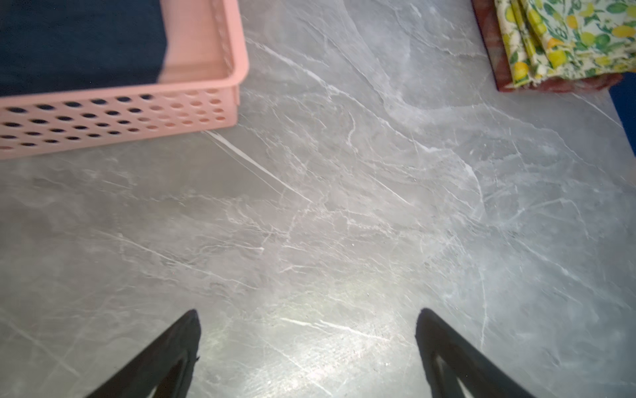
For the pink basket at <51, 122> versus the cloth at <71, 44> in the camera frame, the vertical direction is down.
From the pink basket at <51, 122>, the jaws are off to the right as seen in the photo.
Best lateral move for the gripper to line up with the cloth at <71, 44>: left.
